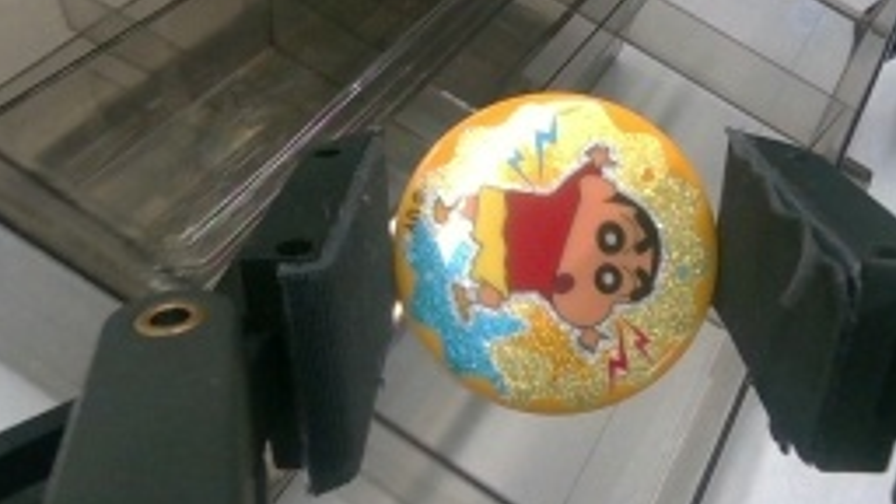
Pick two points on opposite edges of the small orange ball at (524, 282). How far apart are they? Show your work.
True size ≈ 3.9 cm
Endpoints: (446, 362), (666, 141)
Size in the image = sqrt((666 - 446)^2 + (362 - 141)^2) = 312 px
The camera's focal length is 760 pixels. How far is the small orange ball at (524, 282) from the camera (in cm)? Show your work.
Distance from the camera = focal length * true size / size in the image = 760 * 3.9 / 312 = 9.5 cm
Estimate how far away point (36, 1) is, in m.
0.207
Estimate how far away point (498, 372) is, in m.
0.092
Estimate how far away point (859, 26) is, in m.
0.238
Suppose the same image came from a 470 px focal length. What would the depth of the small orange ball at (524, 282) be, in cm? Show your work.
Distance from the camera = focal length * true size / size in the image = 470 * 3.9 / 312 = 5.9 cm
